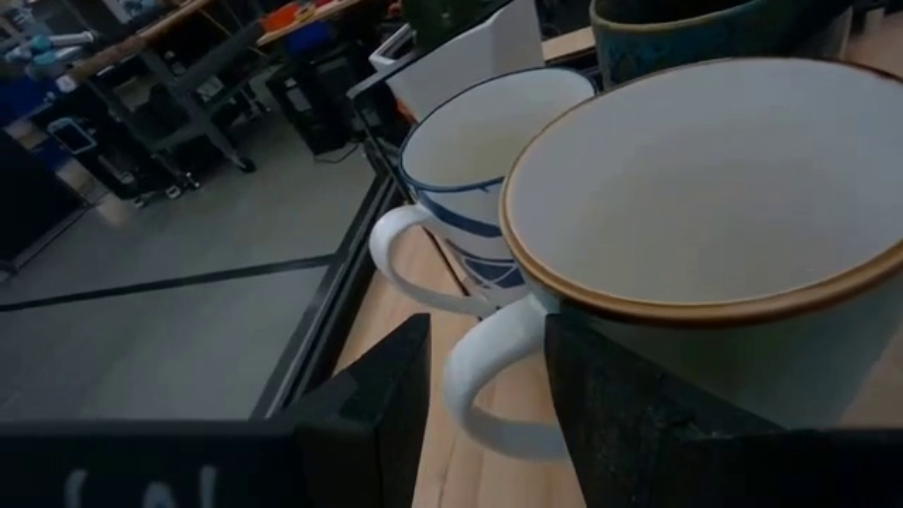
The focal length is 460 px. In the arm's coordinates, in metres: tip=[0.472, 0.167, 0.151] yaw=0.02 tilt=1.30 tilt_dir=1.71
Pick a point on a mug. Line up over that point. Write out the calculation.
Mug: at (462, 147)
Where the gripper would land: (558, 451)
Gap right in the picture ≈ -0.006 m
Gap up in the picture ≈ 0.106 m
Picture right, in the arm's axes = (cos(yaw), sin(yaw)) = (cos(0.02), sin(0.02)) = (1.000, 0.020)
Picture up, in the arm's axes = (-sin(yaw), cos(yaw)) = (-0.020, 1.000)
Move = gap right · picture right + gap up · picture up = -0.006 · (1.000, 0.020) + 0.106 · (-0.020, 1.000) = (-0.008, 0.106) m
New position = tip + move = (0.472, 0.167) + (-0.008, 0.106) = (0.464, 0.273) m
Distance to move = √((-0.008)² + 0.106²) = 0.106 m
Lined up before moving (within 0.02 m)? 0.106 ≥ 0.02, so no
